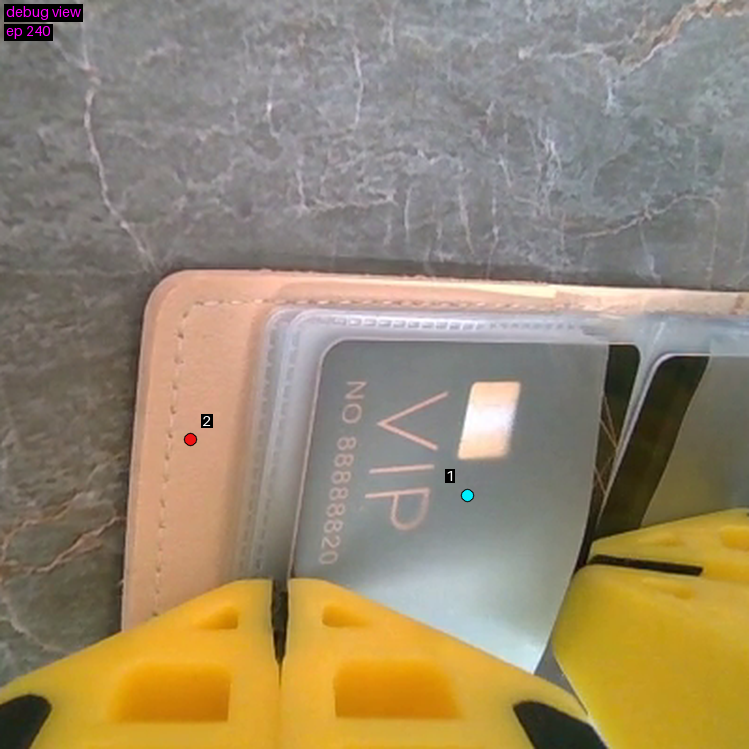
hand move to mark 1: Right by 0.027 m; up by 0.007 m; forward by 0.017 m
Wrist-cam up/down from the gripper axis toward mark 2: Up
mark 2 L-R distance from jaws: Left by 0.011 m
